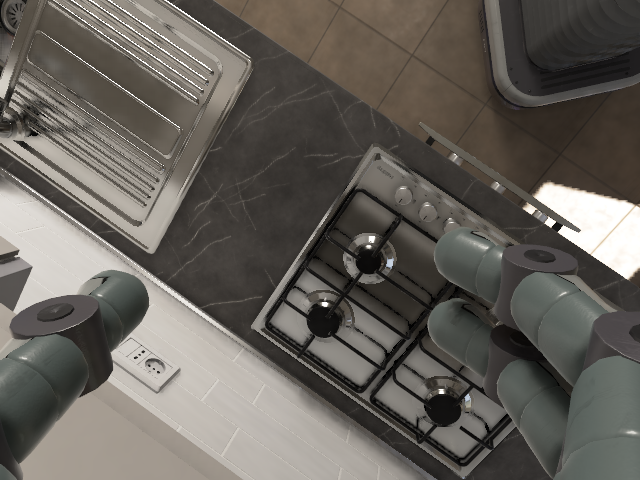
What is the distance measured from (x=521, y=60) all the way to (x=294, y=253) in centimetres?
97.6

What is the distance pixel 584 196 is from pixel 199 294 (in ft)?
4.703

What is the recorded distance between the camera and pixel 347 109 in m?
0.847

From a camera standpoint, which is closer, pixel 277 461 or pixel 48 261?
pixel 277 461

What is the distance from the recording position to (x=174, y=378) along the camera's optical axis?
0.811 metres

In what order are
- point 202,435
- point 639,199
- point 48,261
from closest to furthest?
point 202,435, point 48,261, point 639,199

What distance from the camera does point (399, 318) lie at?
91.7 centimetres

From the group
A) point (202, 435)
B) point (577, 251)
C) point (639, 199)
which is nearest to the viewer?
point (202, 435)

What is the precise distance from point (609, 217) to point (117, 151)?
5.461 feet

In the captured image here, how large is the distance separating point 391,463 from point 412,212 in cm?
55.8

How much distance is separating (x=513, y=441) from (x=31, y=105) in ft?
4.273

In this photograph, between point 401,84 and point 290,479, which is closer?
point 290,479

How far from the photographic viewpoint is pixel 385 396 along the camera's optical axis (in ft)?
3.165

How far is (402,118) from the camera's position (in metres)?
1.684

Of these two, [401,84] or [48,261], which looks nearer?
[48,261]

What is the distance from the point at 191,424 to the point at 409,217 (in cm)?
55.3

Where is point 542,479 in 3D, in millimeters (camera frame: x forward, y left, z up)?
(937, -481, -517)

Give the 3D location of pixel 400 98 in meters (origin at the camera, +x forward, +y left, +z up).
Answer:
(1.669, -0.310, 0.545)

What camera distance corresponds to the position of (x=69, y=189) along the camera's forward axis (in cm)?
101.2

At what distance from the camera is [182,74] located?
903 millimetres

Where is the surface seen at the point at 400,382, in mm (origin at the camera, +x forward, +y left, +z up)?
(950, -176, -312)

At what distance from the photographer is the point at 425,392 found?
36.81 inches

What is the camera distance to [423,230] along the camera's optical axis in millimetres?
855
